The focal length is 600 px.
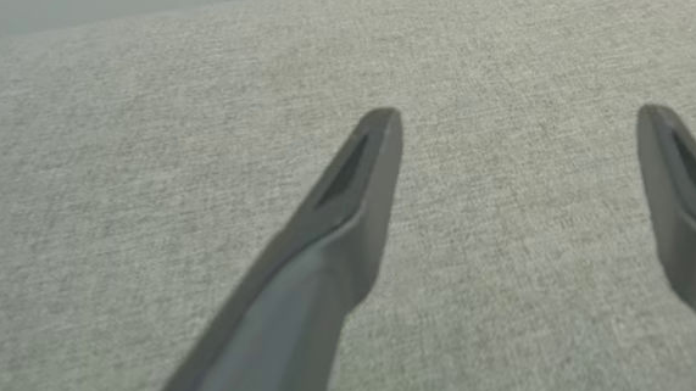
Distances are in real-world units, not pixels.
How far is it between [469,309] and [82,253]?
0.097m

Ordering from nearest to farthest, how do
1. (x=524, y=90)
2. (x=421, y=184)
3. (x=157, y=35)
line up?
1. (x=421, y=184)
2. (x=524, y=90)
3. (x=157, y=35)

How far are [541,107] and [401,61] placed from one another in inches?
2.17

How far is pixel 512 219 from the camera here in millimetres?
146

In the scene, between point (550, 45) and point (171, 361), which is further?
point (550, 45)

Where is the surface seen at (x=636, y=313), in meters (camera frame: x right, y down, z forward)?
(0.061, 0.026, 0.123)

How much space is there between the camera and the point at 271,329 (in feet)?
0.242

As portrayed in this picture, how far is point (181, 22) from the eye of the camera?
0.269 meters

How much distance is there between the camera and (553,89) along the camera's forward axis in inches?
7.02

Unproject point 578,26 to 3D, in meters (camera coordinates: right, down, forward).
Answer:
(0.084, -0.062, 0.204)

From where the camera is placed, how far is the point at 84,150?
19.8cm

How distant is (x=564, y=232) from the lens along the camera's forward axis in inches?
5.51

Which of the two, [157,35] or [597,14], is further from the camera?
[157,35]

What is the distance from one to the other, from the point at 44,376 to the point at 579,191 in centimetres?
12.5

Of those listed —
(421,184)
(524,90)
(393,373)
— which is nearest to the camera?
(393,373)

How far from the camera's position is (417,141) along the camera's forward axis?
173 mm

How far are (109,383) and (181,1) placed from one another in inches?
17.00

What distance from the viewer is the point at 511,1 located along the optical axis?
0.755 feet

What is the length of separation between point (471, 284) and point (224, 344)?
0.250 ft

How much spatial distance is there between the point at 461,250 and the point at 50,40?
8.54 inches

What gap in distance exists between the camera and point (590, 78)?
179 millimetres

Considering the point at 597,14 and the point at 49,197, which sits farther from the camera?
the point at 597,14

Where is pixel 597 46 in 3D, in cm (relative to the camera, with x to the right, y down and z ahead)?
(8.6, -5.1, 19.2)
